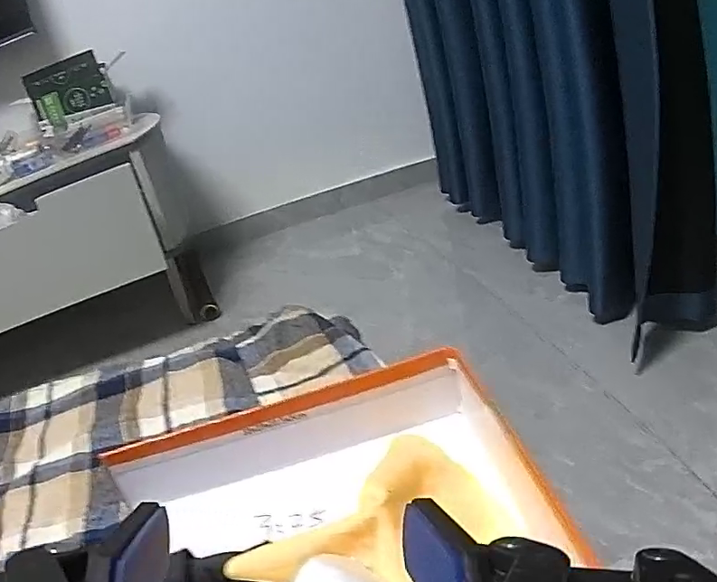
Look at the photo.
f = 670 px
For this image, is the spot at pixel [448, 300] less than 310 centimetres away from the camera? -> yes
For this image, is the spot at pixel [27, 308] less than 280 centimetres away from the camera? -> yes
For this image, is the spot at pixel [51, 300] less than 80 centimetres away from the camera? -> no
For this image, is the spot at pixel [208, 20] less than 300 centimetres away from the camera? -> yes
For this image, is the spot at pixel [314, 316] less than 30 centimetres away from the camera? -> no
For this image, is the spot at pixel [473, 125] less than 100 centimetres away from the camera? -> no
